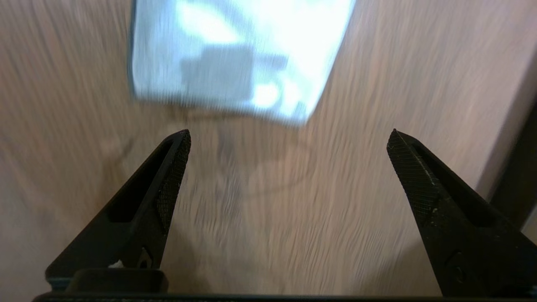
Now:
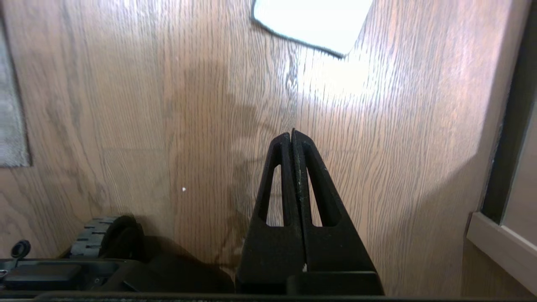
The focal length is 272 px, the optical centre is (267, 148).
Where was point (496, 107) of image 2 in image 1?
[499, 143]
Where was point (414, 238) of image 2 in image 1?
[392, 277]
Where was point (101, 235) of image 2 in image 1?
out of view
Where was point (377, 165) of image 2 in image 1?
[350, 225]
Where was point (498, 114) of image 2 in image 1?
[499, 151]
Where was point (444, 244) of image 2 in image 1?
[423, 275]
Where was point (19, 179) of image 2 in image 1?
out of view
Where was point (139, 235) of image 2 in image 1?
out of view
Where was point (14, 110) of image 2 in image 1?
out of view
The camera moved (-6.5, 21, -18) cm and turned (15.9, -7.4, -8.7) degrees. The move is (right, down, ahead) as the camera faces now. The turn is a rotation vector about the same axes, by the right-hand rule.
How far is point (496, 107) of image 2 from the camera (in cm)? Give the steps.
Same point in image 1: (499, 143)
Lens distortion: too large to triangulate
Depth by eye ≈ 47.9 cm
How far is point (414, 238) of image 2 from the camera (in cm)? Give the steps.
Same point in image 1: (392, 277)
Lens distortion: small
Corrected for the turn = (392, 277) rotated by (-15.9, 7.4, 8.7) degrees = (438, 431)
Parallax in y = 431 − 238 = 193 px
Pixels from centre = 431 − 148 = 283 px
Depth = (focal length × move down − pixels from centre × move ahead) / parallax = (272 × 21 − 283 × (-18)) / 193 = (5712 − (-5094)) / 193 = 10806 / 193 = 56.0 cm
